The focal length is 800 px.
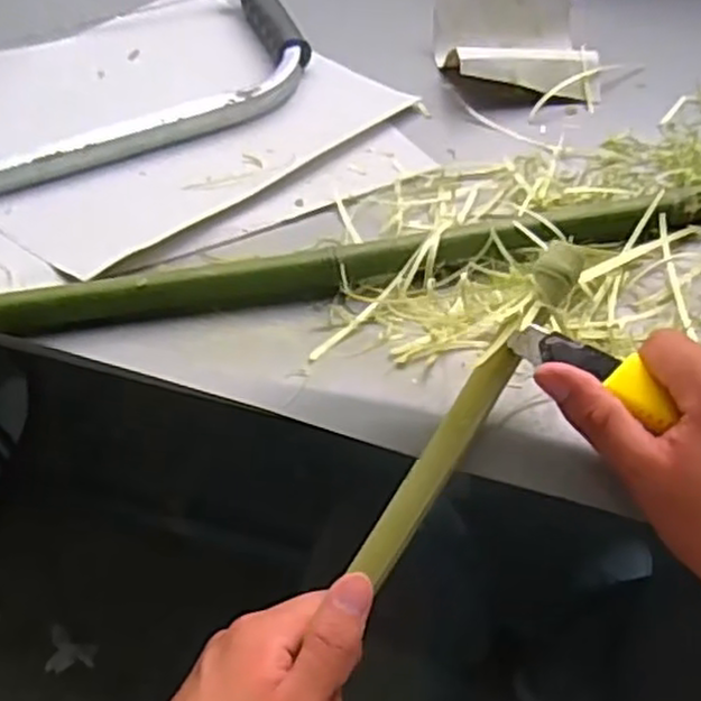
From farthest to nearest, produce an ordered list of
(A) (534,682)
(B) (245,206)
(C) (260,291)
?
(A) (534,682) > (B) (245,206) > (C) (260,291)

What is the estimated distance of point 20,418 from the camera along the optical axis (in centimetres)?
121.7

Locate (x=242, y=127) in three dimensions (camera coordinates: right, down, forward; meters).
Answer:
(-0.069, -0.144, 0.557)

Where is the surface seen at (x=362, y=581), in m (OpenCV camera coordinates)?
(0.006, 0.104, 0.352)

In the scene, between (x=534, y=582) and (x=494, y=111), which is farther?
(x=534, y=582)

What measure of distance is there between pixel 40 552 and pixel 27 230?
0.858 metres

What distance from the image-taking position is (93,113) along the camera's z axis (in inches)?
23.53

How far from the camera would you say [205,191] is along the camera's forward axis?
512 mm

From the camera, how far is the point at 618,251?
469mm

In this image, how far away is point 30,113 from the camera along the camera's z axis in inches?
22.88

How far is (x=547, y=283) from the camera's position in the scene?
36.9 centimetres

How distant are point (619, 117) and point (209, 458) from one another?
74.1 cm

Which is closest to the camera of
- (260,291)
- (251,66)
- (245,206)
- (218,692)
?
(218,692)

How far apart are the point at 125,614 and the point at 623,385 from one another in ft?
3.099

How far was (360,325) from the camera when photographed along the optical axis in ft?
1.414

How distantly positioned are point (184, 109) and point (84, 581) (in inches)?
32.52

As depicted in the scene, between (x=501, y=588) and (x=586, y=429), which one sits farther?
(x=501, y=588)

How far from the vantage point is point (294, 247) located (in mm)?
491

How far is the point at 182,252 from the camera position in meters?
0.479

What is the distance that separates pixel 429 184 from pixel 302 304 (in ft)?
0.438

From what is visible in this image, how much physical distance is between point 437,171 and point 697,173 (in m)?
0.171

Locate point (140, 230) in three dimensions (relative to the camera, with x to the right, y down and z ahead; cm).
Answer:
(-12.0, -6.7, 48.6)

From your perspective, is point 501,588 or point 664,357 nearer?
point 664,357
